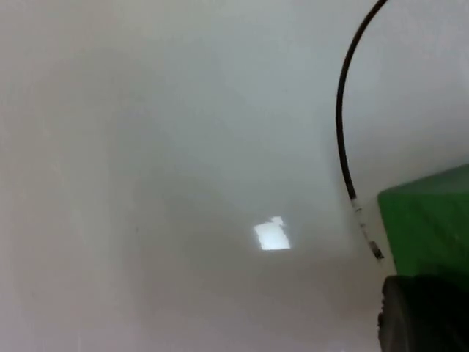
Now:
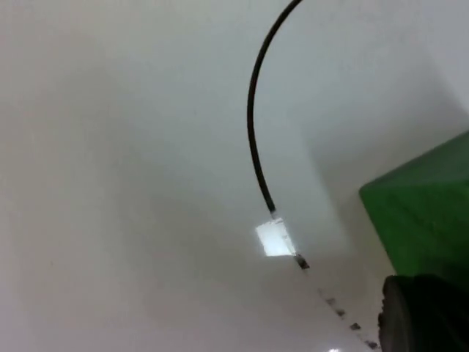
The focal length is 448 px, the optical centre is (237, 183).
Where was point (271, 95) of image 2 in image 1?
[360, 80]
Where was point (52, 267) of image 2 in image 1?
[135, 231]
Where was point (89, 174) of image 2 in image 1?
[178, 142]
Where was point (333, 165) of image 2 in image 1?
[414, 156]
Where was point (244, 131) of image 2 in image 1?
[330, 114]
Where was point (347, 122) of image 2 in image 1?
[431, 115]
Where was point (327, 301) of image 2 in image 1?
hidden
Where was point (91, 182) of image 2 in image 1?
[179, 151]
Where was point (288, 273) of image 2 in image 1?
[362, 260]
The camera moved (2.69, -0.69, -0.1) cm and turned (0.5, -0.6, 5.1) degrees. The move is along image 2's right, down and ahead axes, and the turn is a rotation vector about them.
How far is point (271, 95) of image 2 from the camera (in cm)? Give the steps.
Match in image 1: (360, 80)
Lens distortion: small
With the camera's turn undone = (360, 80) rotated by (-0.5, 0.6, -5.1) degrees = (355, 73)
Parallax in x = 355 - 271 = 84 px
Pixels from centre = 355 - 237 = 118 px
Depth = (focal length * move right - pixels from centre * move ahead) / parallax = (448 * 2.69 - 118 * (-0.1)) / 84 = (1205.12 - (-11.8)) / 84 = 1216.92 / 84 = 14.5 cm
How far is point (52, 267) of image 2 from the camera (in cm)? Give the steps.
Match in image 1: (135, 231)
Lens distortion: small
With the camera's turn undone = (135, 231) rotated by (-0.5, 0.6, -5.1) degrees = (145, 244)
Parallax in x = 145 - 52 = 93 px
Pixels from centre = 145 - 237 = -92 px
Depth = (focal length * move right - pixels from centre * move ahead) / parallax = (448 * 2.69 - (-92) * (-0.1)) / 93 = (1205.12 - 9.2) / 93 = 1195.92 / 93 = 12.9 cm
